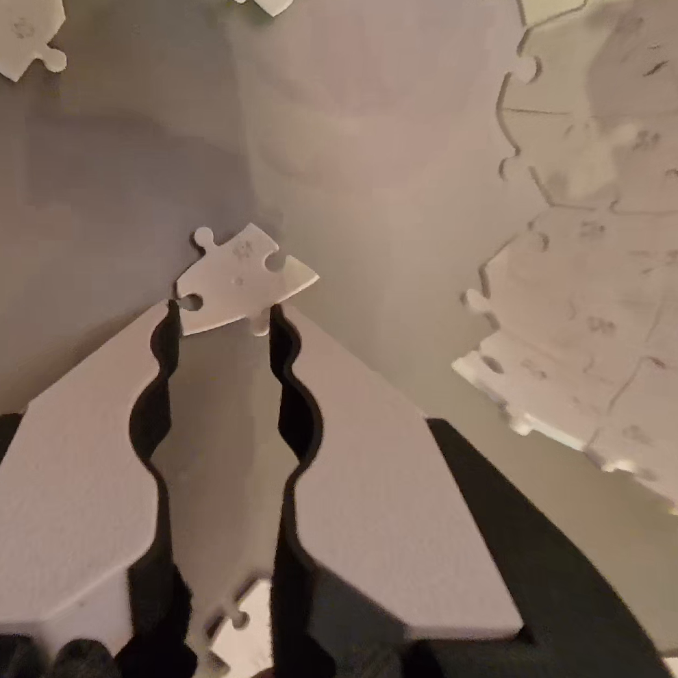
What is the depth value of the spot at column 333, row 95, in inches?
7.2
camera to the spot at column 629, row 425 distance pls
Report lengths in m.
0.114
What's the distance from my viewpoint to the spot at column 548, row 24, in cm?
13.6
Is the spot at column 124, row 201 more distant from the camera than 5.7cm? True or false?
True.
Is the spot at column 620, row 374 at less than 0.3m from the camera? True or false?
True.
